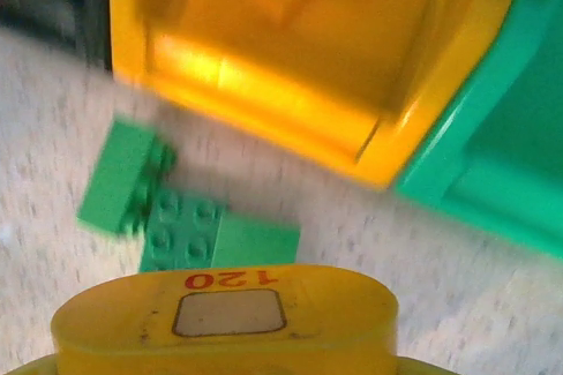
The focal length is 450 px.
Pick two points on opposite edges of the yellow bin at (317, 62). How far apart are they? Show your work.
True size ≈ 12.8 cm
Edges: (113, 61), (478, 61)
Size in pixels = 478 - 113 = 365 px
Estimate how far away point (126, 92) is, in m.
0.218
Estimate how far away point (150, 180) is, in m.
0.189
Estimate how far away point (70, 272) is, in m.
0.218
